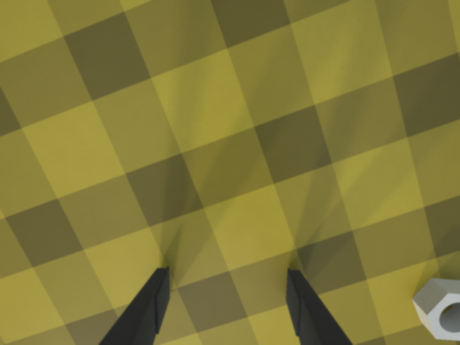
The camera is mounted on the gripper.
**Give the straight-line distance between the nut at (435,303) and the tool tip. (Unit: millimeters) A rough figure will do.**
76 millimetres

